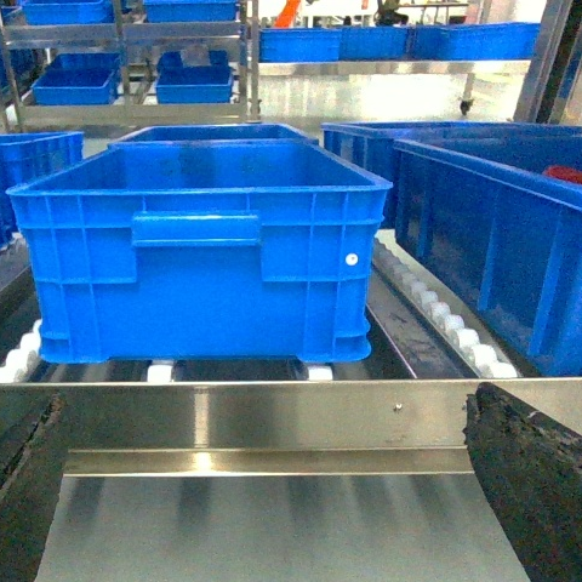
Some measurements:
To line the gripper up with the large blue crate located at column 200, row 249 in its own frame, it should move 3 centimeters to the left and 9 centimeters down.
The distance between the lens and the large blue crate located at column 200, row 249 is 39 centimeters.
